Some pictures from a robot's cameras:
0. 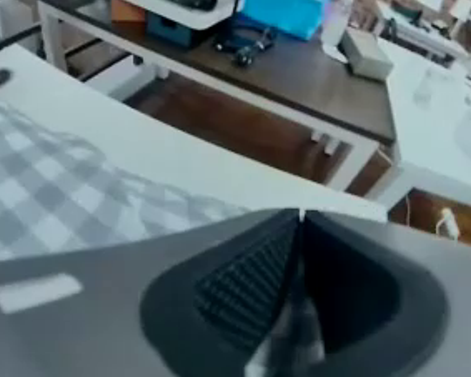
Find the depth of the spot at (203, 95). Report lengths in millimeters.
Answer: 1598 mm
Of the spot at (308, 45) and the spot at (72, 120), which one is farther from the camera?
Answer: the spot at (308, 45)
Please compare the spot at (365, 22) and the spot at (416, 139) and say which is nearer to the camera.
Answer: the spot at (416, 139)
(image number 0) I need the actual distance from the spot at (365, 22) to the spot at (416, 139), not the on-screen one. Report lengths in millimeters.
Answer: 2227 mm
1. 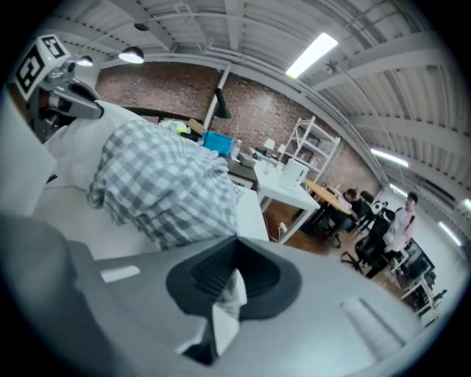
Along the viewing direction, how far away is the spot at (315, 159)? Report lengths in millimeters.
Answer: 2363 mm
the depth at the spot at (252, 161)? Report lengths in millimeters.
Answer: 997 mm
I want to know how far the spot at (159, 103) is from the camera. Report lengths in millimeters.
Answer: 2310 mm
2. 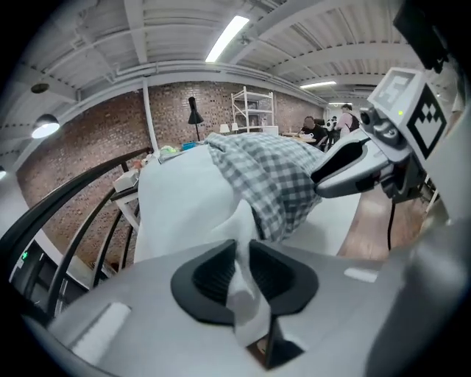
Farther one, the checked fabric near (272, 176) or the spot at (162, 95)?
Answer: the spot at (162, 95)
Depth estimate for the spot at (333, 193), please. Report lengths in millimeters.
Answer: 115 mm
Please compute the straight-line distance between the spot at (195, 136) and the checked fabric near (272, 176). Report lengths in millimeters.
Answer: 2968 mm
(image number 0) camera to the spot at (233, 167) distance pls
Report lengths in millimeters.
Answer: 378 mm
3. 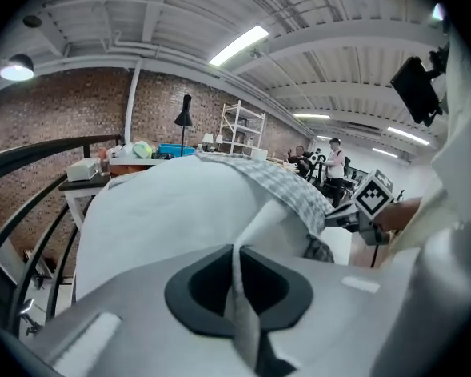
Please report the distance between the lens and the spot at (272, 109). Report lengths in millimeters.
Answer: 3825 mm
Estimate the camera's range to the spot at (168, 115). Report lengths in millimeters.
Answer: 2149 mm
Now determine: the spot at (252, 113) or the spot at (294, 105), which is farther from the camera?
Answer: the spot at (294, 105)
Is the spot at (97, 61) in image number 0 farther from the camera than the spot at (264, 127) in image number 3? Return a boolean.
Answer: false
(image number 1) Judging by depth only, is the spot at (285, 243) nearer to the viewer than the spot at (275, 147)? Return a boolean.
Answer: true
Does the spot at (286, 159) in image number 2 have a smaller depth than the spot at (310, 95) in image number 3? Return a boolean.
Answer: true
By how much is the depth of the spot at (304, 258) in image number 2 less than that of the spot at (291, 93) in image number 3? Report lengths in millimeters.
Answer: 2589 mm
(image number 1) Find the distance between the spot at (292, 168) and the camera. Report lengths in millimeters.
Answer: 816 mm
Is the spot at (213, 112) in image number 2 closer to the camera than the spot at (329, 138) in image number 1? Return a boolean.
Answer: false
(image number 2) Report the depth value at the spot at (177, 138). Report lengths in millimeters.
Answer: 2398 mm
